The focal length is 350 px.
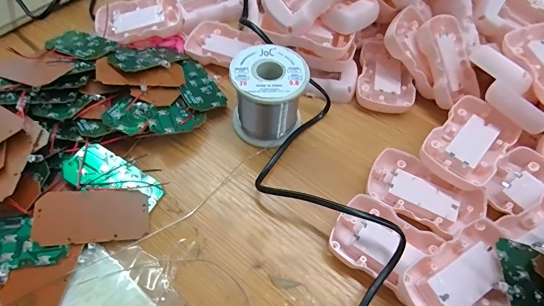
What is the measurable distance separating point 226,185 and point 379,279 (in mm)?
135

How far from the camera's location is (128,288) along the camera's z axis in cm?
23.4

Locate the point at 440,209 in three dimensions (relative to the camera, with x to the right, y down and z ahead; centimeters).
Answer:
(12.9, 4.4, 26.5)

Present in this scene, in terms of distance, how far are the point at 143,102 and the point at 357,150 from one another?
198mm

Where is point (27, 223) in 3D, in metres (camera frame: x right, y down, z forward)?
(-0.172, 0.050, 0.243)

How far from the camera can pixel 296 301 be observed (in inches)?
9.39

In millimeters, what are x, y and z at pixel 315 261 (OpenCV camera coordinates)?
(32, 80, 256)

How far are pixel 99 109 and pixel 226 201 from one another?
0.139 metres

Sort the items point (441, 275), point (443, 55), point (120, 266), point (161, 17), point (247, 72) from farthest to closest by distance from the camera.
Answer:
point (161, 17), point (443, 55), point (247, 72), point (120, 266), point (441, 275)

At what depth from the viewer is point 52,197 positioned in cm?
24.8

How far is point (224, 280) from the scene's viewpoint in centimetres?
24.4

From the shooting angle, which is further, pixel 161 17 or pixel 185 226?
pixel 161 17

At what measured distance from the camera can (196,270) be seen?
24.7 cm

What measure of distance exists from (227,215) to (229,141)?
83mm

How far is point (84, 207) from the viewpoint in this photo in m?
0.252

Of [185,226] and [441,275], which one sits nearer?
[441,275]

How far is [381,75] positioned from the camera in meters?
0.346

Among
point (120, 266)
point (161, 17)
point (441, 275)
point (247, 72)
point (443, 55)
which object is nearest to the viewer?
point (441, 275)

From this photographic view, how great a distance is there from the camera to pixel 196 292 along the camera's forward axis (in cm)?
23.9

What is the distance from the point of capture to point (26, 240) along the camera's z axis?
0.778 ft

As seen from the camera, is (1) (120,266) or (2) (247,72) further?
(2) (247,72)

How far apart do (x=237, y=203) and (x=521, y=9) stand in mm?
325

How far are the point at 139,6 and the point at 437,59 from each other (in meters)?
0.308
